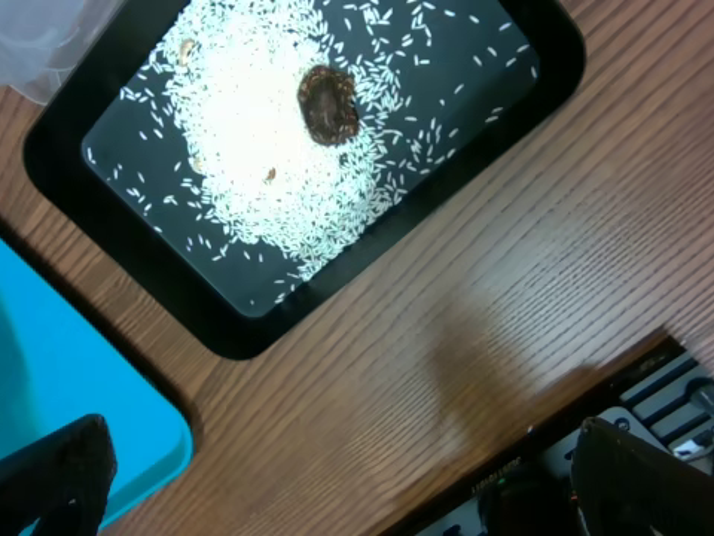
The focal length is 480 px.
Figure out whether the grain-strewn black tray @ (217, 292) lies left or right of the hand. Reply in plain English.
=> To center on the grain-strewn black tray @ (217, 292), the arm must translate left.
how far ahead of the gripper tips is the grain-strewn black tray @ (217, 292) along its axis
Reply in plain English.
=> Along the gripper's pointing direction, the grain-strewn black tray @ (217, 292) lies ahead of the fingertips by 23.0cm.
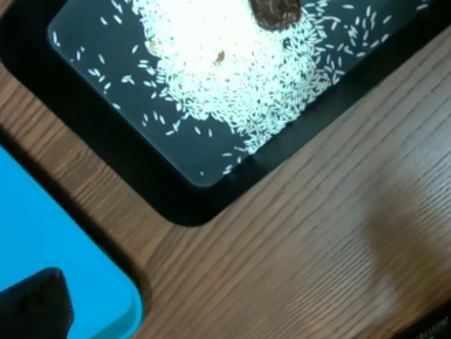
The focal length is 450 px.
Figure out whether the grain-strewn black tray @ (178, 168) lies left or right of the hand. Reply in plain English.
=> To center on the grain-strewn black tray, the arm must translate left.
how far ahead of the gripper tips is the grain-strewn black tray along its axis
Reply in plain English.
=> Along the gripper's pointing direction, the grain-strewn black tray lies ahead of the fingertips by 22.8cm.
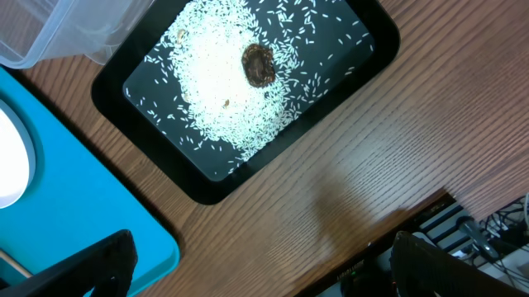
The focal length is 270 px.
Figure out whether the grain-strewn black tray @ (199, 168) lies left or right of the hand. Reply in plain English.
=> To center on the grain-strewn black tray, the arm must translate left.
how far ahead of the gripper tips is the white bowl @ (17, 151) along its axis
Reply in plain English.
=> Along the gripper's pointing direction, the white bowl lies ahead of the fingertips by 24.5cm.
